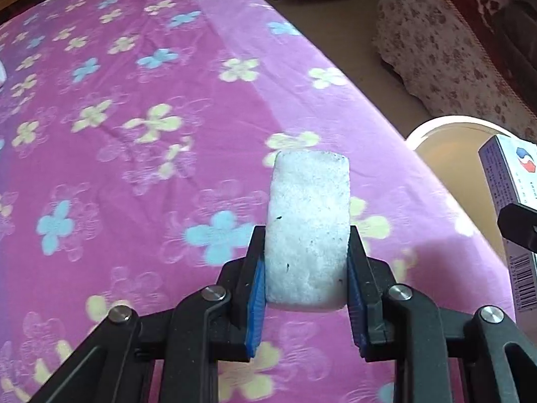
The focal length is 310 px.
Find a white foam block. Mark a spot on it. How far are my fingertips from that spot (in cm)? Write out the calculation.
Where the fingertips would meet: pixel (300, 237), depth ≈ 13.1 cm
White foam block: pixel (308, 193), depth ≈ 11.0 cm
Ahead = object depth − fingertip depth = 11.0 − 13.1 = -2.1 cm
Right of the fingertips ≈ 0.3 cm
Down from the fingertips ≈ -2.2 cm
Straight-line distance = √(ahead² + right² + down²) = √((-2.1)² + 0.3² + (-2.2)²) = 3.1 cm
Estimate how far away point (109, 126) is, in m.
0.227
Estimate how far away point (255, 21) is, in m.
0.341
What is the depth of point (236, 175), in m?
0.206
